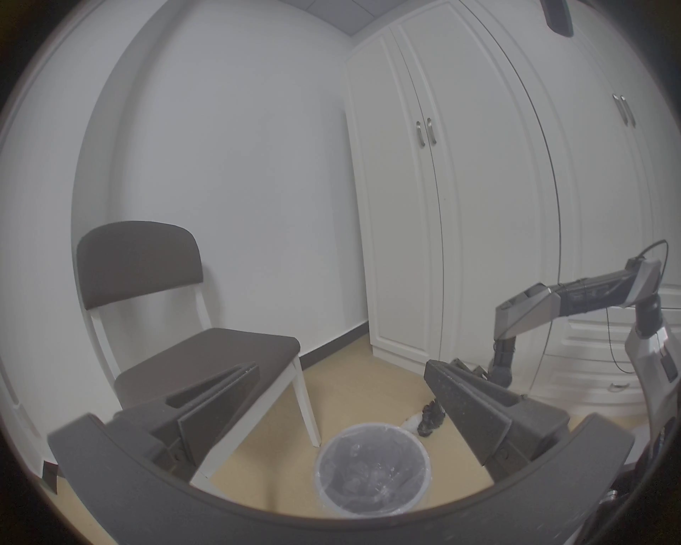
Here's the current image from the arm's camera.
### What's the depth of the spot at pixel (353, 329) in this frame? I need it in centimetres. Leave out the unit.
119.2

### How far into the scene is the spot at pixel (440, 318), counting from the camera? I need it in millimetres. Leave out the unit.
666

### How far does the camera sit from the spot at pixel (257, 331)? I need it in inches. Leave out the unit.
30.6

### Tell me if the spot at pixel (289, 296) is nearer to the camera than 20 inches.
no

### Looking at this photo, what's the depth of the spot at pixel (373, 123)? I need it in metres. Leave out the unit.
0.692

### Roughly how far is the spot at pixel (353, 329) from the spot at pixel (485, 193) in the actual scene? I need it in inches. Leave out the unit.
40.9

